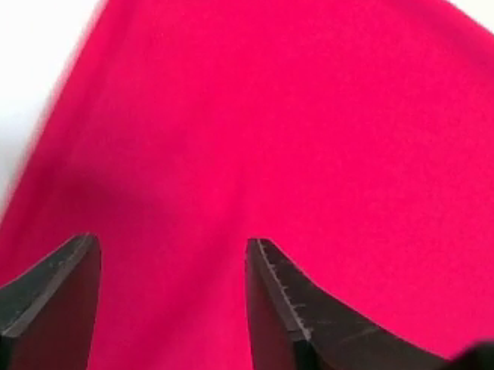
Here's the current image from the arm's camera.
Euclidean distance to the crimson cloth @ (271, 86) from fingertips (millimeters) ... 116
